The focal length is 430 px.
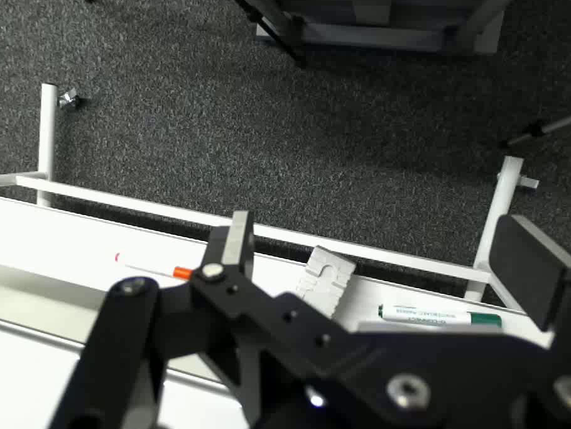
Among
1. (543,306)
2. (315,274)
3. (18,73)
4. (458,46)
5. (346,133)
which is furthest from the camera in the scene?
(18,73)

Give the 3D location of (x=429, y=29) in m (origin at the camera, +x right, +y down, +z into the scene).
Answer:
(0.356, -0.458, 1.069)

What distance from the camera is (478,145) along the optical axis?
112.4 centimetres

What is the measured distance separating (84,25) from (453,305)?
4.278ft

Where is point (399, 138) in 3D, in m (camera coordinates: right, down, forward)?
(0.306, -0.206, 1.160)

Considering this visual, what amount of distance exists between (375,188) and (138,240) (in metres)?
0.743

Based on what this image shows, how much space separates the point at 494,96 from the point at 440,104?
130 mm

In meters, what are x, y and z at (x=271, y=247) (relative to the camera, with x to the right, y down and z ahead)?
(-0.042, 0.099, 1.294)

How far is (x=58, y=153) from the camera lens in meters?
1.384

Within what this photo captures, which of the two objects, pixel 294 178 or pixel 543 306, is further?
pixel 294 178

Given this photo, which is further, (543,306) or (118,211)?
(118,211)

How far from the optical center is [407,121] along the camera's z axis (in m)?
1.150

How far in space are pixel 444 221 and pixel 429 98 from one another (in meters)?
0.329

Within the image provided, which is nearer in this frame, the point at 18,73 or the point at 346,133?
the point at 346,133

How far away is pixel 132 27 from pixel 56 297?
794 mm

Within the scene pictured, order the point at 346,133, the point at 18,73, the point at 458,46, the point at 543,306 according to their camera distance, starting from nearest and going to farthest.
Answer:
the point at 543,306 → the point at 458,46 → the point at 346,133 → the point at 18,73

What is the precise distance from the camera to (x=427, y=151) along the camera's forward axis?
1.152 meters

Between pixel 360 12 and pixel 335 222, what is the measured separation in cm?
54.9

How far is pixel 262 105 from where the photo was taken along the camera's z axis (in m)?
1.221

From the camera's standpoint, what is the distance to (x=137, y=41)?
1.266 m

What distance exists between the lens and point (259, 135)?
4.061 feet

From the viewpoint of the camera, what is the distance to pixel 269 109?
1219 mm

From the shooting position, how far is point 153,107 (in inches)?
50.79
